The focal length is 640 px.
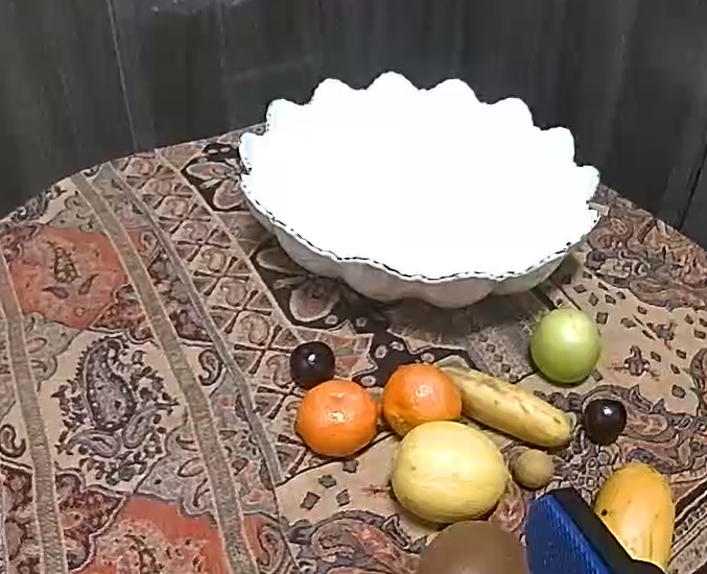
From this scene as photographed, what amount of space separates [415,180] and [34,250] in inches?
13.18

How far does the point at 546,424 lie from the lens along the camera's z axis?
363 mm

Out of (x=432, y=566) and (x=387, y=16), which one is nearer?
(x=432, y=566)

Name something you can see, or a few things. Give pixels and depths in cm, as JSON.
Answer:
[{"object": "lemon", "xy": [447, 472], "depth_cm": 30.9}, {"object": "empty white scalloped bowl", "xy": [416, 195], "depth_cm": 55.3}, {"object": "patterned cloth", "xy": [144, 540], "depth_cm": 31.3}, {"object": "green apple", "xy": [563, 344], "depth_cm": 39.6}, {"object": "mango", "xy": [634, 511], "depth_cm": 30.7}, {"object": "small banana", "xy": [510, 407], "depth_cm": 36.8}]

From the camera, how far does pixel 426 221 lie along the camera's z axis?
1.745 ft

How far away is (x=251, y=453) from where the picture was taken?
14.24 inches

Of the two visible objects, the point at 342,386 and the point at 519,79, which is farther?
the point at 519,79

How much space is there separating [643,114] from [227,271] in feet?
1.456

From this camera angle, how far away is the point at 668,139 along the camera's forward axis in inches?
22.78

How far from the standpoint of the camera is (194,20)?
617 mm

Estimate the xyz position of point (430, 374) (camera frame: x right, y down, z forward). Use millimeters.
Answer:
(44, 49, 362)

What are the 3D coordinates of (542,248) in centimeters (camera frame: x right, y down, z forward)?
(14.9, -3.0, 49.1)

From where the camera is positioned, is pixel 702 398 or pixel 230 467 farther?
pixel 702 398

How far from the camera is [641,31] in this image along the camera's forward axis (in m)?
0.556

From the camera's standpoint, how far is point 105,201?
54.4 cm

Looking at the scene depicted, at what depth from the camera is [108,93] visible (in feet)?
2.022

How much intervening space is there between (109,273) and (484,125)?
0.356 meters

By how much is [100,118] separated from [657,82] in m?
0.572
